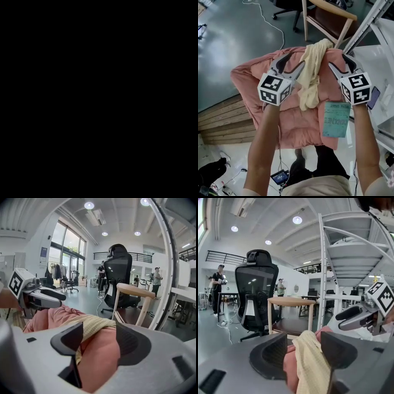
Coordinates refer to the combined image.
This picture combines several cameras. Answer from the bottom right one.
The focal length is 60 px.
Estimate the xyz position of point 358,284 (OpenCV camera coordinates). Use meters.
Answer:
(1.585, -0.332, 1.184)

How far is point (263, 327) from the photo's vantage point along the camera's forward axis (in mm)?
623

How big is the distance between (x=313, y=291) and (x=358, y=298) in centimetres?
289.3

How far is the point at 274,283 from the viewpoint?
655 mm

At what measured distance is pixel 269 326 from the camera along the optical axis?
0.512m

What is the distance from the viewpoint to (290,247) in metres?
5.932

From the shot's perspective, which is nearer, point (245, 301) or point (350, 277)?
point (245, 301)

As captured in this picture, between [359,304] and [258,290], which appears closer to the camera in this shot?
[359,304]

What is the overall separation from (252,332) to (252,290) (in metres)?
0.704

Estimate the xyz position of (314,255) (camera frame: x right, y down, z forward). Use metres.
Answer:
(1.917, -4.546, 6.271)

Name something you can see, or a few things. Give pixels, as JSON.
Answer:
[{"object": "cloth", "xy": [313, 369]}]

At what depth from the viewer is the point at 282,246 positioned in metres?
6.007

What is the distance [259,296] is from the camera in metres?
0.666

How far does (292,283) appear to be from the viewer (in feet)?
15.680

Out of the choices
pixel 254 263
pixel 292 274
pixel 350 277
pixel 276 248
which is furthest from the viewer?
pixel 276 248

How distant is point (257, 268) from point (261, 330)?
65.2cm

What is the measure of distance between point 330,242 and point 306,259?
23.991 feet

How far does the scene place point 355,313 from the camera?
17.8 centimetres
